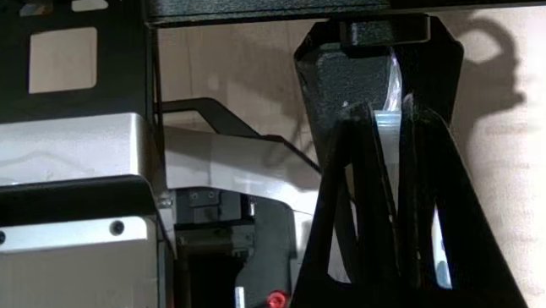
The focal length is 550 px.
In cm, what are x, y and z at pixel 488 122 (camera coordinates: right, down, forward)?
(10.2, -1.5, 24.5)

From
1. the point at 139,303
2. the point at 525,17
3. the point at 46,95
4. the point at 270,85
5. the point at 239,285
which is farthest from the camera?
the point at 270,85

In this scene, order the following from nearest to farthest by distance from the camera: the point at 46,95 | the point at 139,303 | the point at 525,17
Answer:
the point at 525,17 → the point at 139,303 → the point at 46,95

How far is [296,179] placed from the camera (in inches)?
31.92

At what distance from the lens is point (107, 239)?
1.537 ft

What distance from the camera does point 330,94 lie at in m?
0.15

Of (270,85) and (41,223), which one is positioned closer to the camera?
(41,223)

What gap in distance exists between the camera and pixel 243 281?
815 millimetres

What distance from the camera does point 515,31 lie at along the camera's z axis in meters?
0.24

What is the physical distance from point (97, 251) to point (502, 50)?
0.28 m

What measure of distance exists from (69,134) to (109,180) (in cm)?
5.5

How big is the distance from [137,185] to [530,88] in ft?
1.10

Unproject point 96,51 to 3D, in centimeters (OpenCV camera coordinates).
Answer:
(-15.7, -9.4, 51.5)

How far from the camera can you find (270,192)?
0.82 meters

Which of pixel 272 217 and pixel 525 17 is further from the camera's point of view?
pixel 272 217

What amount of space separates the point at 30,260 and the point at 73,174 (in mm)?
187

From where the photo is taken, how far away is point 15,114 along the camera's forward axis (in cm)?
50.5

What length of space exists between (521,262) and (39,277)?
0.24 meters

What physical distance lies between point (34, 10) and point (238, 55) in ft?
2.29

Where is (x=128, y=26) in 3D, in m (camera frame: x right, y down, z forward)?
(-0.128, -0.115, 0.506)

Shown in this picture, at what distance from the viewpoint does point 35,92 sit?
0.52m

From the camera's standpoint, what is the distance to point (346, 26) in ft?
0.48

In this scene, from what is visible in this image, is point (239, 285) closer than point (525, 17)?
No
